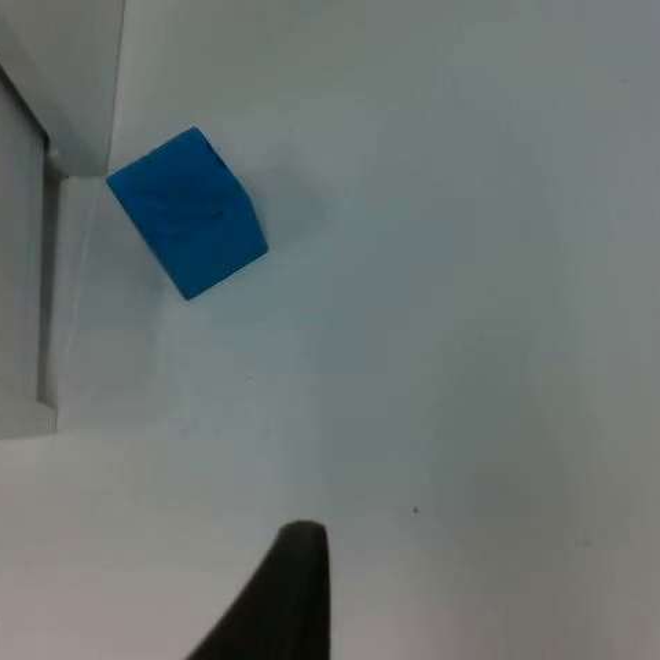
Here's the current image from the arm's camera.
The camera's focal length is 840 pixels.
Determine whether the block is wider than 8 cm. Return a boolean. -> False
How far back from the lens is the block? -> 37.7 cm.
